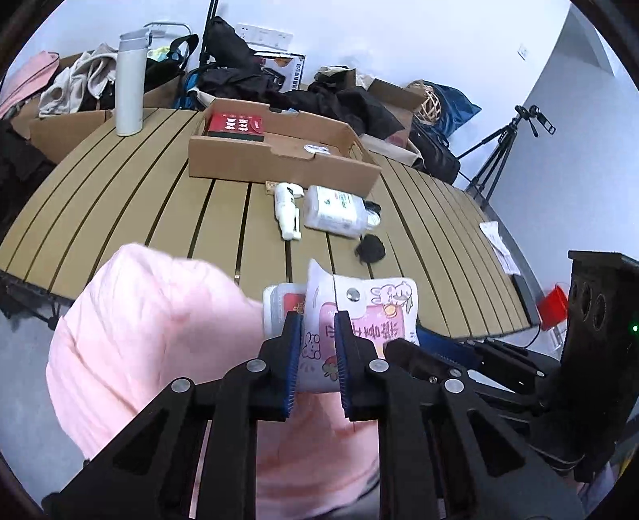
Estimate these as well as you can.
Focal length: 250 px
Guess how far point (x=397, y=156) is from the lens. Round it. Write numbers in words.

Seventy centimetres

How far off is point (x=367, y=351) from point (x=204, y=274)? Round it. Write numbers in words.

Thirteen centimetres

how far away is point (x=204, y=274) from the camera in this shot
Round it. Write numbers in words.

Sixteen centimetres

